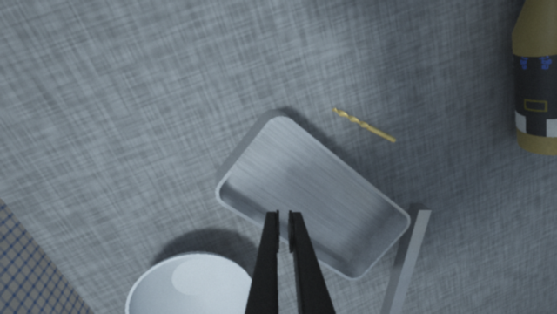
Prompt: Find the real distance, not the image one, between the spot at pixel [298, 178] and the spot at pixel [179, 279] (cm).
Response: around 11.5 cm

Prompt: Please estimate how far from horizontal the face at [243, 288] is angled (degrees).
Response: around 52°

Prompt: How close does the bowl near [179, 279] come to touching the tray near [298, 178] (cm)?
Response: around 2.7 cm

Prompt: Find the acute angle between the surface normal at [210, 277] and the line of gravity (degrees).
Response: around 0°

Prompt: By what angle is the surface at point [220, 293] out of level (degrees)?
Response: around 42°

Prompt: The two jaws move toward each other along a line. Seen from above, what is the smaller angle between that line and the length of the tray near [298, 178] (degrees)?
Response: around 38°

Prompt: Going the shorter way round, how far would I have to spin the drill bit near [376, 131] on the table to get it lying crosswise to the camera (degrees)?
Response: around 27°

